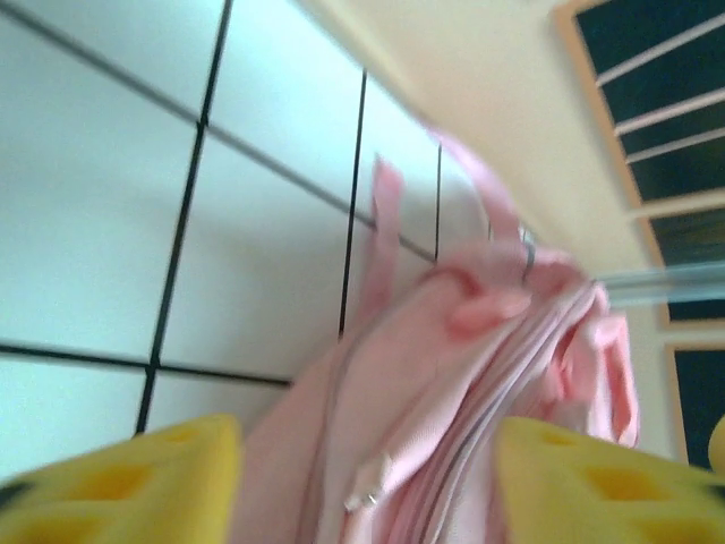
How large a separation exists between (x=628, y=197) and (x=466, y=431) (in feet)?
1.380

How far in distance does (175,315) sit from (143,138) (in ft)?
0.220

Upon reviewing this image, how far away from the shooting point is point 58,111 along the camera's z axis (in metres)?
0.145

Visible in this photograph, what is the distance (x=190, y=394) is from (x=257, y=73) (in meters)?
0.151

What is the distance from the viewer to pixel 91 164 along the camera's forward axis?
0.151 m

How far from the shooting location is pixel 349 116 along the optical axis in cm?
27.0

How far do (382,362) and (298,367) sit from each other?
0.041 m

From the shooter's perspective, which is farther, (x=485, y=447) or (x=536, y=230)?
(x=536, y=230)

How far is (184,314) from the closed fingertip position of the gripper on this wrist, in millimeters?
106

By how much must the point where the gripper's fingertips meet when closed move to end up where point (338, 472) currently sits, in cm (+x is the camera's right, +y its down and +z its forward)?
(-1.0, 4.7, 8.9)

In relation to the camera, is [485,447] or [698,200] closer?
[485,447]

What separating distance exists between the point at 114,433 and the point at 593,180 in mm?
475

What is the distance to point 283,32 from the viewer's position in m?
0.233

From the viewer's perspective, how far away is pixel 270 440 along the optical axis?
0.619ft

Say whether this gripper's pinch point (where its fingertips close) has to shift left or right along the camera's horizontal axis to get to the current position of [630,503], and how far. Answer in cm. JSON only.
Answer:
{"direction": "right", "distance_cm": 3.5}

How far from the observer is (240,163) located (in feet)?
0.660

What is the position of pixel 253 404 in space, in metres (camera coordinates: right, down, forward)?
(-0.046, 0.056, 0.193)

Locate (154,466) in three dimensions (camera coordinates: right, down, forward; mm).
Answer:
(-32, 30, 69)

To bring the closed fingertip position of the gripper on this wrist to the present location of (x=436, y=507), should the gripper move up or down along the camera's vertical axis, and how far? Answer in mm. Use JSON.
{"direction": "down", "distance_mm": 60}

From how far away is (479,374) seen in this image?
0.211 m

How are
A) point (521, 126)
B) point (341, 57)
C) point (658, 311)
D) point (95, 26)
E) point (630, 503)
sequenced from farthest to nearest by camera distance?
point (658, 311) > point (521, 126) > point (341, 57) > point (95, 26) > point (630, 503)

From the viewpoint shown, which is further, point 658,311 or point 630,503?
point 658,311

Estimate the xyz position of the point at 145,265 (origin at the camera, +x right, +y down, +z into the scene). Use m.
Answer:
(-0.078, -0.003, 0.162)

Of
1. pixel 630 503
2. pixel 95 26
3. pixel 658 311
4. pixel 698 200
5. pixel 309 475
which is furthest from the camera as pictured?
pixel 658 311

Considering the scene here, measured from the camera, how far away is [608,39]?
295mm

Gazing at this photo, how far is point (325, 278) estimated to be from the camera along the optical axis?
0.779 ft

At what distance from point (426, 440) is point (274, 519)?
68mm
